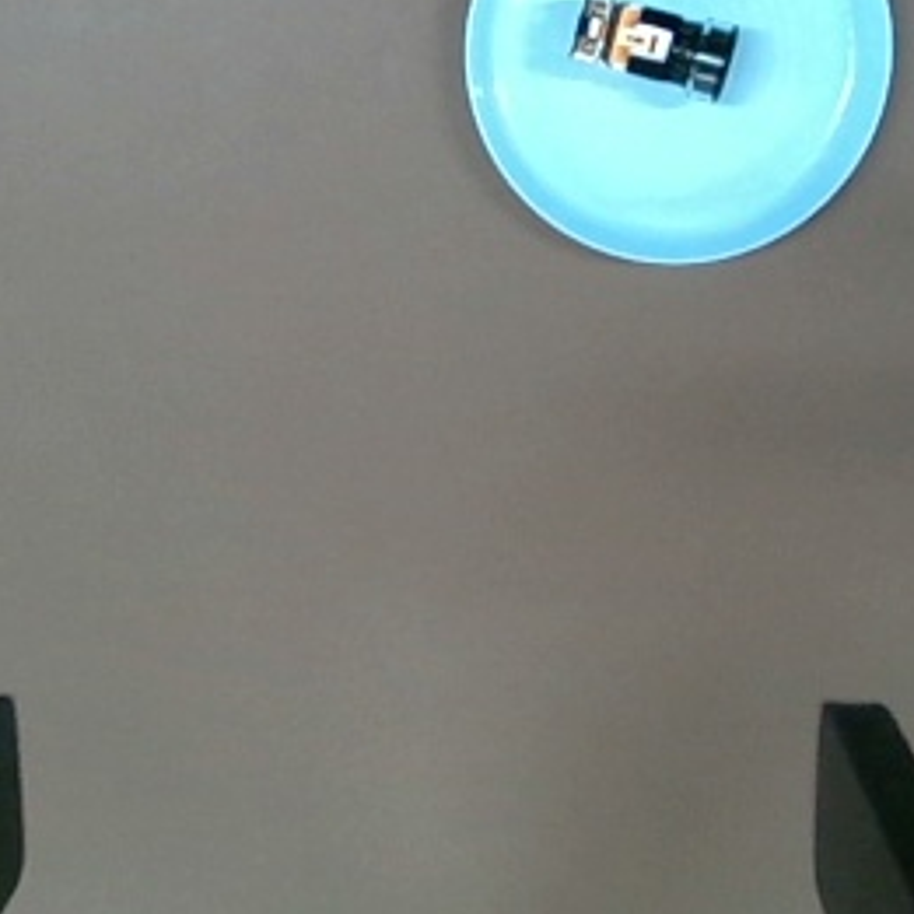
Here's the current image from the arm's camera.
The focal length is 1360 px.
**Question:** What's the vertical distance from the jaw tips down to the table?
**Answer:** 47.1cm

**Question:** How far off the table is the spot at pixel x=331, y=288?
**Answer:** 0.0cm

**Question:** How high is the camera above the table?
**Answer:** 62.3cm

